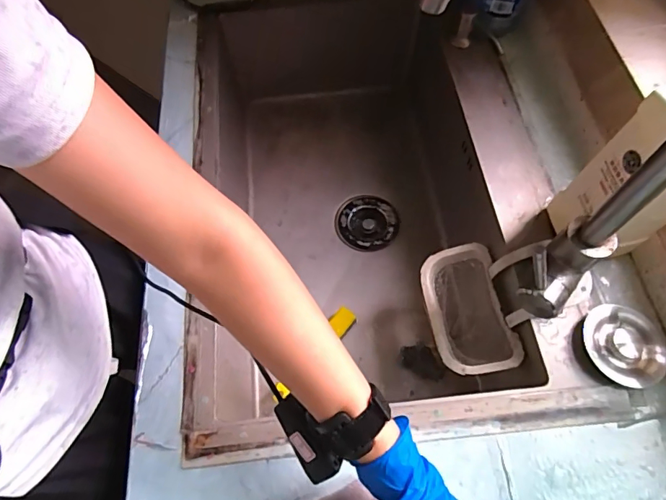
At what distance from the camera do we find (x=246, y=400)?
61.0 cm

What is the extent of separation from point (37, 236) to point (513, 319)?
50.2 cm

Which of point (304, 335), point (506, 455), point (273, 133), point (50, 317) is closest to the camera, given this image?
point (304, 335)

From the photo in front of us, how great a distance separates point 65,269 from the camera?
0.405m

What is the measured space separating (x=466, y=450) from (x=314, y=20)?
70.4 cm

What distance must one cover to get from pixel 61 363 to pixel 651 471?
53.9 centimetres

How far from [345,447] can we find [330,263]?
43.9 centimetres

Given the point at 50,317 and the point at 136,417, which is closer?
the point at 50,317

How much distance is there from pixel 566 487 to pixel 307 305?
327 millimetres

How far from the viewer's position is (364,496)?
410mm

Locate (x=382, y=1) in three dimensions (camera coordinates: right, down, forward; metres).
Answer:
(0.085, -0.434, 0.756)

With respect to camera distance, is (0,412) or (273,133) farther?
(273,133)

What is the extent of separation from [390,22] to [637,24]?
389 mm

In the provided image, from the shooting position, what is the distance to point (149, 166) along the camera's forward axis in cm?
24.9

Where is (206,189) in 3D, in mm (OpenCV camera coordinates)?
(-82, -39, 283)

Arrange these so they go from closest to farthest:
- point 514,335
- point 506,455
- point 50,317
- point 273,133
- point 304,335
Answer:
point 304,335 < point 50,317 < point 506,455 < point 514,335 < point 273,133

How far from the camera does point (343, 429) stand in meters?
0.326

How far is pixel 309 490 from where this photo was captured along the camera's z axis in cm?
44.3

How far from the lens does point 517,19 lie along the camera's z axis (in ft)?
2.046

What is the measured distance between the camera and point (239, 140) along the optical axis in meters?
0.836

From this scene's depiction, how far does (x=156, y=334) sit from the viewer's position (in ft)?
1.673

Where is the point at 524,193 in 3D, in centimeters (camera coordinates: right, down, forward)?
(24.0, -7.2, 56.1)
